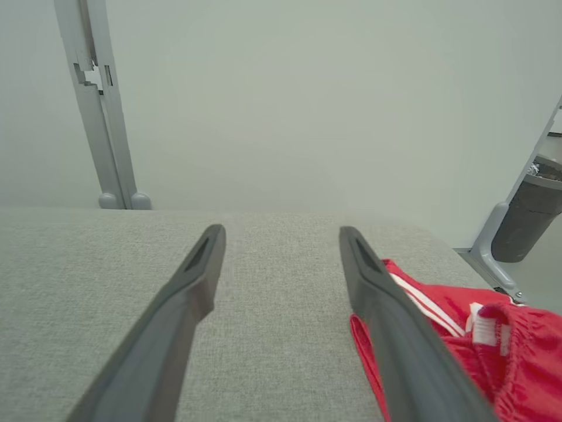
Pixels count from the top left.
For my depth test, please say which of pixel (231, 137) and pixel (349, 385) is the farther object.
Pixel (231, 137).

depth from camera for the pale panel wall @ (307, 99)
58.2 centimeters.

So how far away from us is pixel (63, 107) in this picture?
52.8 centimeters.

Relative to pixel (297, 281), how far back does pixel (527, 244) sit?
67.4 centimeters.

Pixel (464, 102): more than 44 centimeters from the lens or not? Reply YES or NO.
YES.

